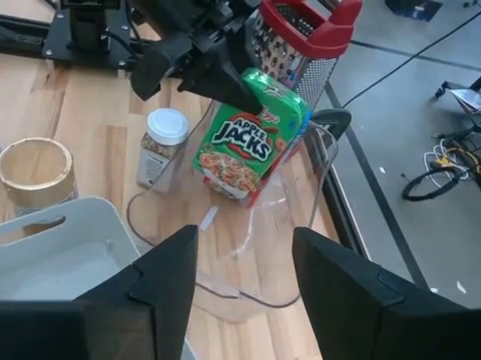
Is the gripper to the left of the tan-lidded can at pixel (36, 171) in the image?
No
State the distance between the gripper fingertips and the metal grater at pixel (303, 73). Measure in cm. A rough figure will do. Just the number.
34
How far in front of the tool tip does the tan-lidded can at pixel (36, 171) sit along the gripper's pointing direction, ignoring sideways offset? Measure in cm. A rough figure will do. Just the number.
17
